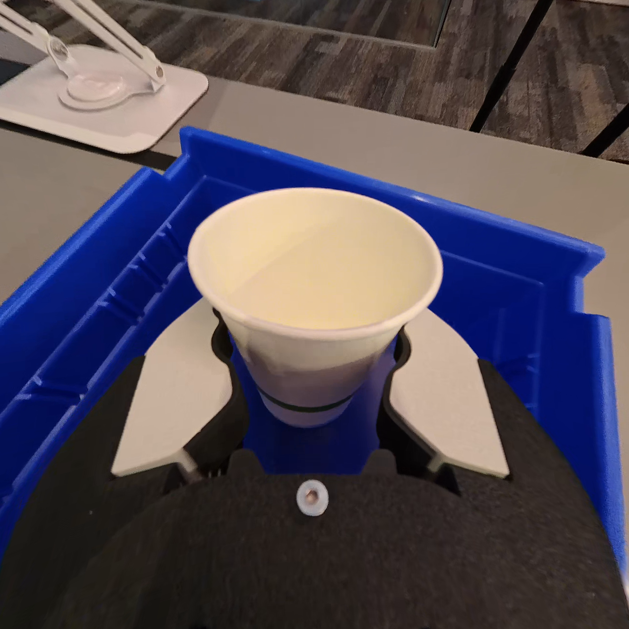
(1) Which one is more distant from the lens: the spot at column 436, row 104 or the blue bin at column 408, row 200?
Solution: spot at column 436, row 104
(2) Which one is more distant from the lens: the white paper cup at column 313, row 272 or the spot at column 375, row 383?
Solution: spot at column 375, row 383
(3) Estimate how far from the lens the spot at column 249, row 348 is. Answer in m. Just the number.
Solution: 0.093
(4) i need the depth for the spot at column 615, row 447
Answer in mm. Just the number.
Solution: 83
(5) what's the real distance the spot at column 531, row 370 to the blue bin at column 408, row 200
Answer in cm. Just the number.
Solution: 9.6
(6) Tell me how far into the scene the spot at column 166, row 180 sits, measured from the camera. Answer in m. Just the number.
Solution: 0.140
